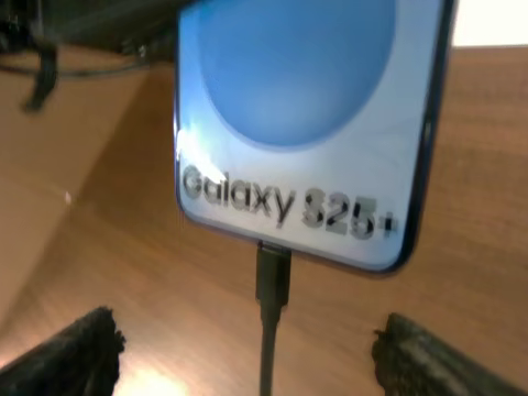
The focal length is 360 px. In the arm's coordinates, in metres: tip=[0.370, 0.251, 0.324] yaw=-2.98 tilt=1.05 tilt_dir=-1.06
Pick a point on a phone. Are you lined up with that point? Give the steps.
Phone: at (307, 100)
Going straight down, the gripper lands at: (430, 383)
Offset right in the image: about 0.030 m (as if seen from straight overhead; perspective puts the point's pixel left of the landing spot)
Offset up in the image: about 0.047 m
Image right, in the arm's axes = (cos(yaw), sin(yaw)) = (cos(-2.98), sin(-2.98)) = (-0.987, -0.161)
Image up, in the arm's axes = (-sin(yaw), cos(yaw)) = (0.161, -0.987)
Move = offset right * image right + offset up * image up = 0.030 * (-0.987, -0.161) + 0.047 * (0.161, -0.987) = (-0.022, -0.051) m
Goal = tip + move = (0.370, 0.251) + (-0.022, -0.051) = (0.348, 0.200) m
Length of the move = sqrt((-0.022)^2 + (-0.051)^2) = 0.056 m
Lined up (within 0.02 m)? 0.056 >= 0.02, so no
